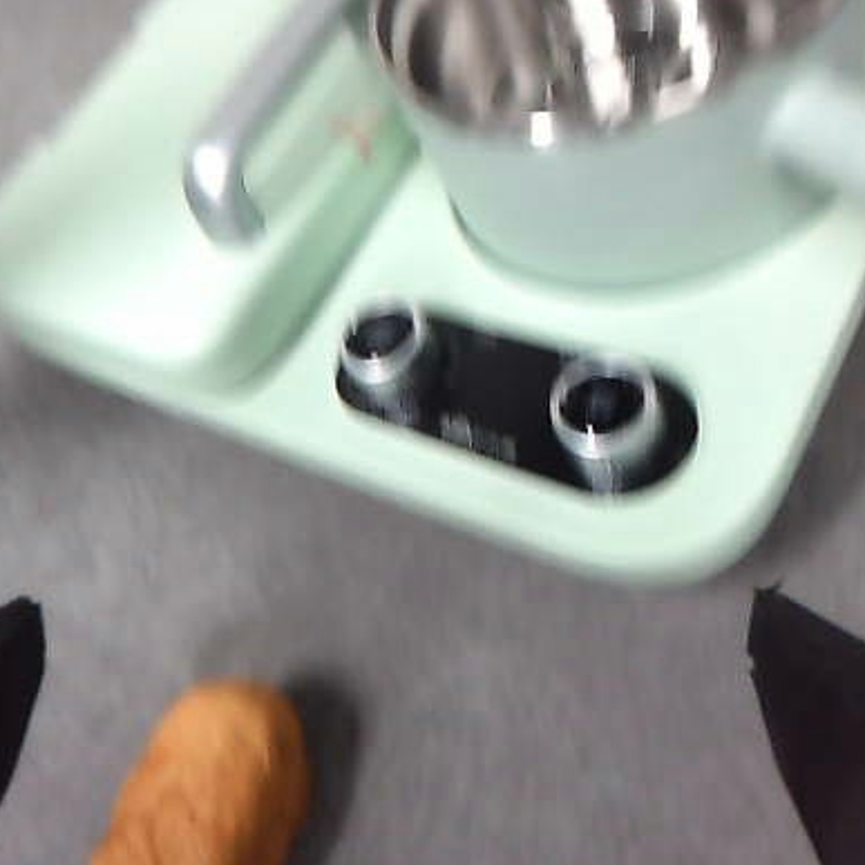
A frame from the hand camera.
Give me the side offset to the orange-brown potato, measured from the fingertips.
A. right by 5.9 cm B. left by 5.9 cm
B. left by 5.9 cm
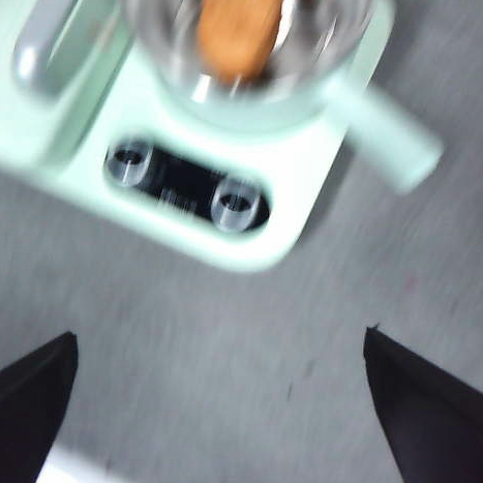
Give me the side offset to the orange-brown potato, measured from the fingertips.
Right by 1.2 cm.
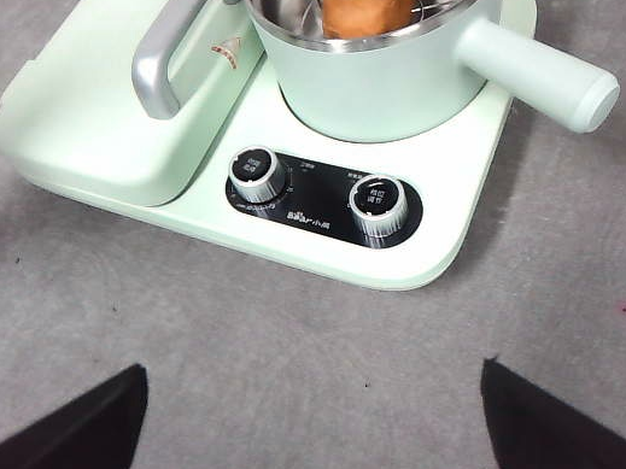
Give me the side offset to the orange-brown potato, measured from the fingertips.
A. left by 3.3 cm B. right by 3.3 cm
B. right by 3.3 cm
